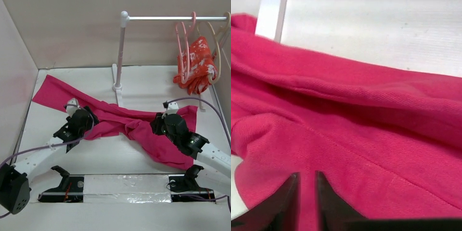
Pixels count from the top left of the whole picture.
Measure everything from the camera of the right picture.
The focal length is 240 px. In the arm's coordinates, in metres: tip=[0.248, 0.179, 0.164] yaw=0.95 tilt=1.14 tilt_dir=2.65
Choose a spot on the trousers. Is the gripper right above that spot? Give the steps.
Trousers: at (364, 139)
Spot straight below the gripper: (344, 191)
Error right in the picture ≈ 0.029 m
Error up in the picture ≈ 0.048 m
Picture right, in the arm's axes = (cos(yaw), sin(yaw)) = (cos(0.95), sin(0.95)) = (0.582, 0.813)
Picture up, in the arm's axes = (-sin(yaw), cos(yaw)) = (-0.813, 0.582)
Move = error right × picture right + error up × picture up = 0.029 × (0.582, 0.813) + 0.048 × (-0.813, 0.582) = (-0.022, 0.052) m
Target = tip + move = (0.248, 0.179) + (-0.022, 0.052) = (0.226, 0.231) m
Distance to move = √((-0.022)² + 0.052²) = 0.056 m
Lined up (within 0.02 m)? 0.056 ≥ 0.02, so no
